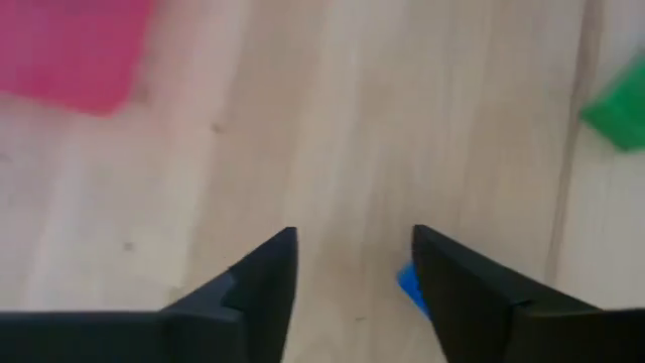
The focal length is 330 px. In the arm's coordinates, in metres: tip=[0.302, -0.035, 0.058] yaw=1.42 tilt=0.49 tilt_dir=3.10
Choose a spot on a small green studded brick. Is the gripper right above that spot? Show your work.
Small green studded brick: at (615, 115)
Where the gripper would land: (351, 237)
Offset right in the image ≈ 0.127 m
Offset up in the image ≈ 0.058 m
Image right, in the arm's axes = (cos(yaw), sin(yaw)) = (cos(1.42), sin(1.42)) = (0.150, 0.989)
Image up, in the arm's axes = (-sin(yaw), cos(yaw)) = (-0.989, 0.150)
Move = offset right × image right + offset up × image up = 0.127 × (0.150, 0.989) + 0.058 × (-0.989, 0.150) = (-0.038, 0.134) m
Goal = tip + move = (0.302, -0.035) + (-0.038, 0.134) = (0.264, 0.099) m
Length of the move = √((-0.038)² + 0.134²) = 0.139 m
Lined up (within 0.02 m)? 0.139 ≥ 0.02, so no
